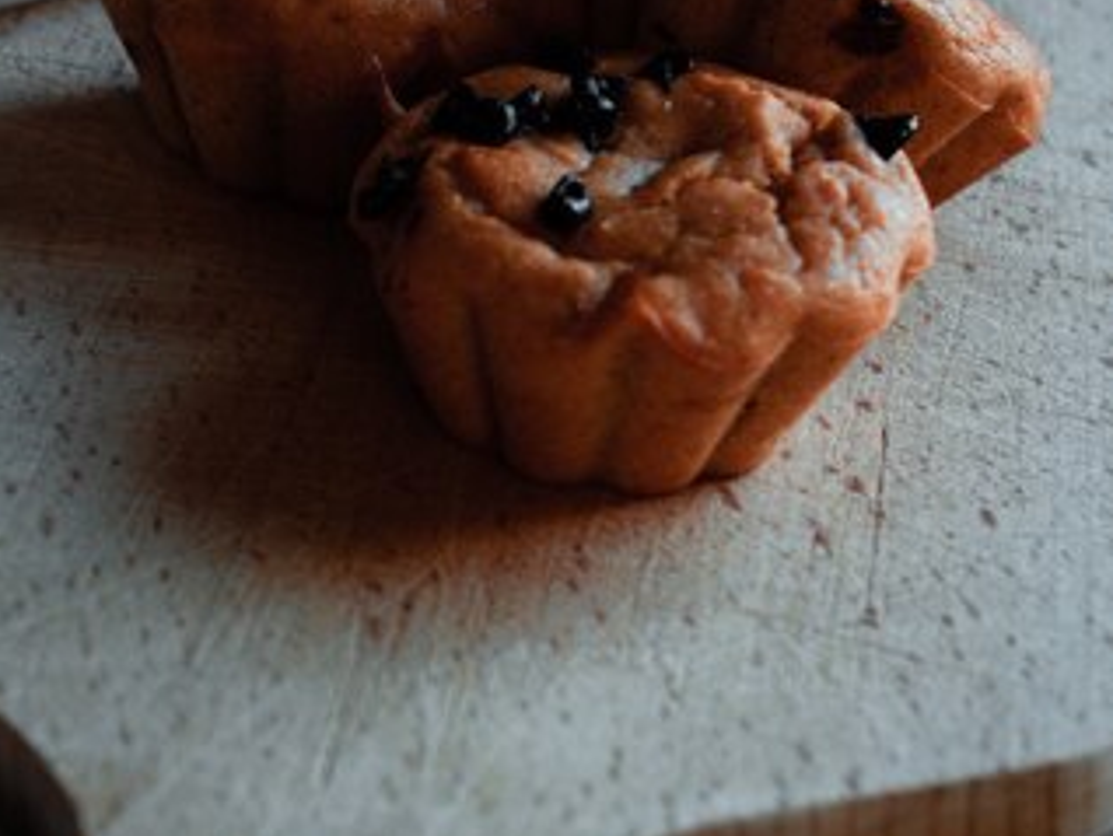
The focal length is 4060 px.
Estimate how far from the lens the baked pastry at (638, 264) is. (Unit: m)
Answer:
0.521 m.
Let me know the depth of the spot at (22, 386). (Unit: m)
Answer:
0.556 m.
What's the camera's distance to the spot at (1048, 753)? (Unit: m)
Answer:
0.503 m.
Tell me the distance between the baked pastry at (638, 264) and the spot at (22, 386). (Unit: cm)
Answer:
9.0 cm.
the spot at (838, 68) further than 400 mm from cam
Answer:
Yes.
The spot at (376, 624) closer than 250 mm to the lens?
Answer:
No.
